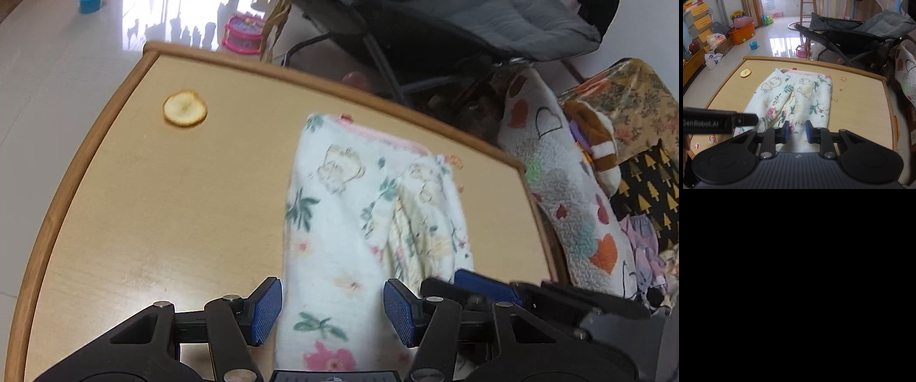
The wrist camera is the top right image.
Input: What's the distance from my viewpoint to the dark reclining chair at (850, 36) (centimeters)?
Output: about 47.6 centimeters
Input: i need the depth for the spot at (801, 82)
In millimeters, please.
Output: about 210 millimeters
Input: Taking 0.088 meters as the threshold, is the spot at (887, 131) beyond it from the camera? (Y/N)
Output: Y
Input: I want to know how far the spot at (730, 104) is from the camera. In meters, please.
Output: about 0.233 meters
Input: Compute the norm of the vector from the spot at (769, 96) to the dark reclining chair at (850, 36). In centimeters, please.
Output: about 55.0 centimeters
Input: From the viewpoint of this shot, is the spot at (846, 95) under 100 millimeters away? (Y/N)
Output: N
